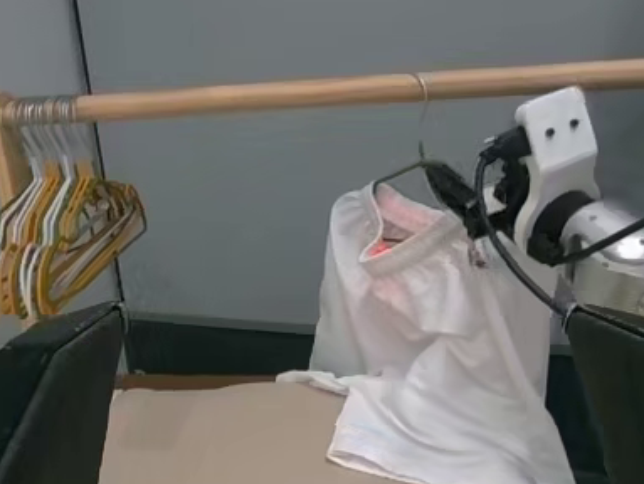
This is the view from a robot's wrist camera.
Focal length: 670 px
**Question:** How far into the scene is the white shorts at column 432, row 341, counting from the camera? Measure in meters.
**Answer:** 0.653 m

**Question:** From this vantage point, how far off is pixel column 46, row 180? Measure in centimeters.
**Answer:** 66.6 cm

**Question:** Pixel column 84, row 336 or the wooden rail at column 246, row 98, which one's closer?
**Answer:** pixel column 84, row 336

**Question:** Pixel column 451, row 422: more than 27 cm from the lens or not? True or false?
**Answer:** true

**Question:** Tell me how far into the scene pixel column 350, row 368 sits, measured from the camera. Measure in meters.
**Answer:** 0.724 m

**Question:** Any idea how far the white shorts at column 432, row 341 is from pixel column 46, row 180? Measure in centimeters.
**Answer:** 42.2 cm

